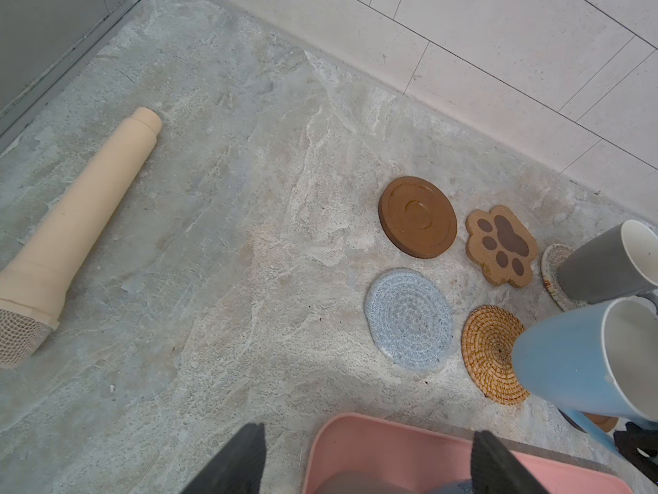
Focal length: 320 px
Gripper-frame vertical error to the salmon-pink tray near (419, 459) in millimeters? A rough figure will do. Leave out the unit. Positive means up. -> -212
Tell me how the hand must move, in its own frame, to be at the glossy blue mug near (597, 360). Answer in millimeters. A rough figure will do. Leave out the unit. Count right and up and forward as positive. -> (168, -78, 111)
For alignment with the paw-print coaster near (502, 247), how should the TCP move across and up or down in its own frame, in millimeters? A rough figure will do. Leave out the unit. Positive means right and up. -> (194, -104)
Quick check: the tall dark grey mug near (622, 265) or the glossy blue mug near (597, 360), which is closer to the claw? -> glossy blue mug
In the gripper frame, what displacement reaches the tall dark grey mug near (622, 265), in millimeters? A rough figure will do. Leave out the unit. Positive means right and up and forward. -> (300, -87, 263)
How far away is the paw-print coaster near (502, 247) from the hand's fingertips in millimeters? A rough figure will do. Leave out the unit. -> 408
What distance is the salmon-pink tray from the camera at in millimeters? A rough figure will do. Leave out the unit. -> 307
